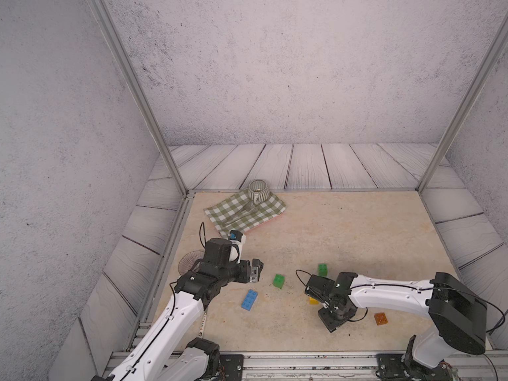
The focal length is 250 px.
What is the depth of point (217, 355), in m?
0.665
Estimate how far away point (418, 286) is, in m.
0.491
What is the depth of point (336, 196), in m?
1.222
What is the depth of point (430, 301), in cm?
46.7
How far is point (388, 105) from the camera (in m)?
0.950
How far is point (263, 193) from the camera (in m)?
1.135
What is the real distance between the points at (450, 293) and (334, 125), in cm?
73.7
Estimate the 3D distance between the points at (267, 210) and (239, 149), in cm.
29.6
